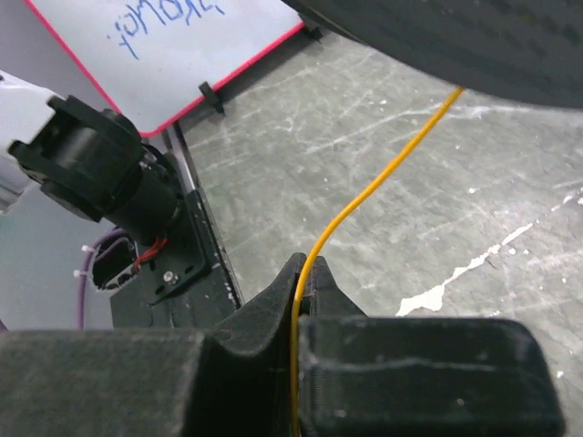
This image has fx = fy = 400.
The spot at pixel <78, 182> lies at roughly 327 mm from the camera.
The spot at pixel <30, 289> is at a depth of 499 mm.
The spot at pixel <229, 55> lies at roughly 494 mm from the camera.
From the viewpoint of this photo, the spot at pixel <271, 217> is 383 mm away.
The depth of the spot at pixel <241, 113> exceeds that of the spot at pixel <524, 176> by 211 mm.
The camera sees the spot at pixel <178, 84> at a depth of 504 mm.
